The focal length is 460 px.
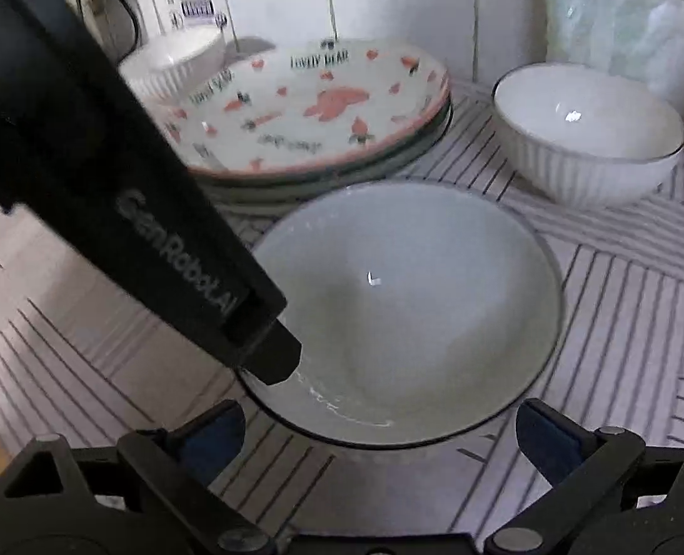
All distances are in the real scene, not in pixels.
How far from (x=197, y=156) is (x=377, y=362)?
21.1 cm

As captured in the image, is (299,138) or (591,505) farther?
(299,138)

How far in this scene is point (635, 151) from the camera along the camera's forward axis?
24.1 cm

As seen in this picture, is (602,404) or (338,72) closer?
(602,404)

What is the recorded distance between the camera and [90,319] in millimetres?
250

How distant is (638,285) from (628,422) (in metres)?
0.080

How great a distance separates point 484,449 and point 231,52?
0.521 meters

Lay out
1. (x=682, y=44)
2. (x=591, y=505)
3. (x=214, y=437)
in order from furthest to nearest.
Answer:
(x=682, y=44) > (x=214, y=437) > (x=591, y=505)

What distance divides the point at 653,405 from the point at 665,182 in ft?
0.574

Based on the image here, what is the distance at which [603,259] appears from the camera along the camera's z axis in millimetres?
217

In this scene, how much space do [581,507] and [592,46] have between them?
300 millimetres

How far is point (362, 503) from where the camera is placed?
0.515 feet

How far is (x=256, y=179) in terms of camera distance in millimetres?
247

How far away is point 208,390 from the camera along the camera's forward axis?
205 millimetres

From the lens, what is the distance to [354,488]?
6.36 inches

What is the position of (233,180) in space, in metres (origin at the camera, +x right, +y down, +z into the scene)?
(-0.061, -0.054, 0.252)

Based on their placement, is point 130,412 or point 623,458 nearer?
point 623,458

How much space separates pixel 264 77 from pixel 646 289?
319 millimetres

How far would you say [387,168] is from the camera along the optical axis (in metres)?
0.249

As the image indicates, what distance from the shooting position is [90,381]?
22.2 centimetres

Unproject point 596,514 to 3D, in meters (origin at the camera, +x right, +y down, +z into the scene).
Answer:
(0.039, 0.037, 0.059)

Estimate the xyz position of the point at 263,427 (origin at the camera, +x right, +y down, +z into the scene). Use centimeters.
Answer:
(-3.3, 6.1, 18.5)

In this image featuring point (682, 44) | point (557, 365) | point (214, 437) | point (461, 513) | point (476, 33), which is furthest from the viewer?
point (476, 33)
